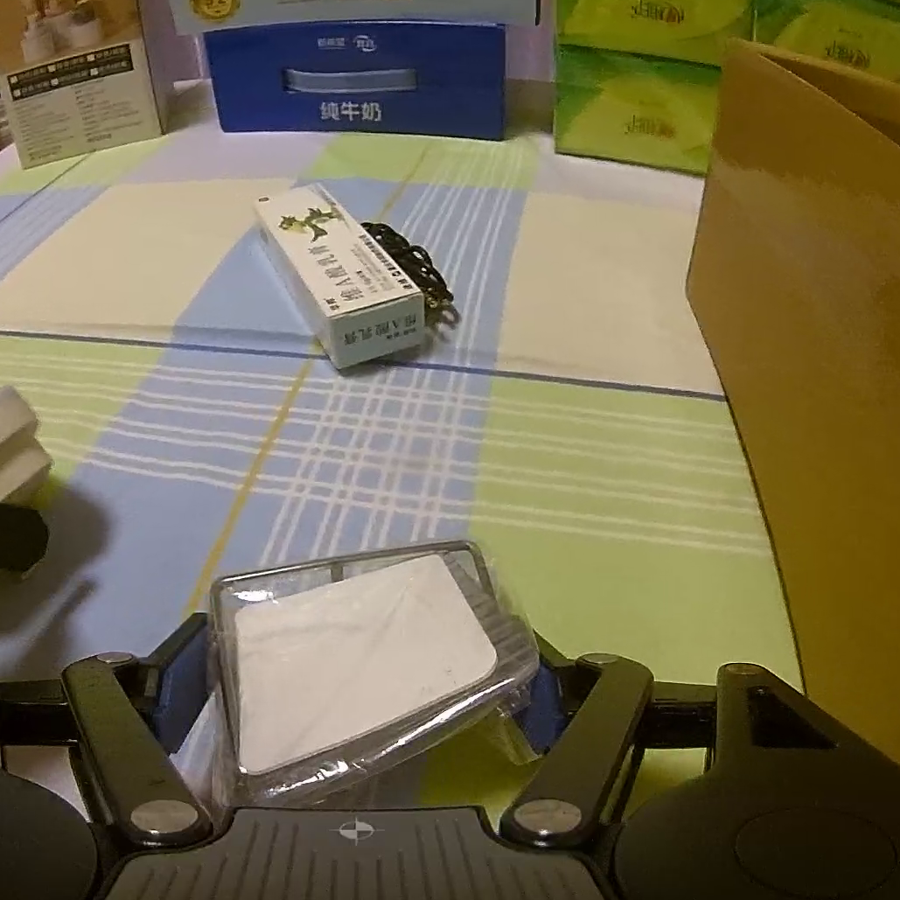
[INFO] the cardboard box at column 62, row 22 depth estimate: 38.8 cm.
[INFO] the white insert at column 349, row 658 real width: 4.8 cm.
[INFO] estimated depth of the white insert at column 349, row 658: 12.1 cm.
